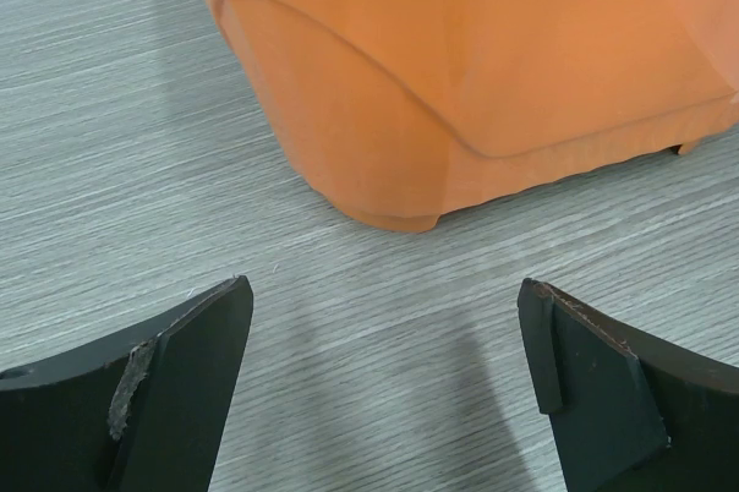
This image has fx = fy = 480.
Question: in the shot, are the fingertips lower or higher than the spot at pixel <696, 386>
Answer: higher

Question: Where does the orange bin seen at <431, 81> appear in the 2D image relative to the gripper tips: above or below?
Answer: above

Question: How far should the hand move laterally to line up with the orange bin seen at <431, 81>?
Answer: 13 mm to the right

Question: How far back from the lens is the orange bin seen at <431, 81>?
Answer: 126 mm

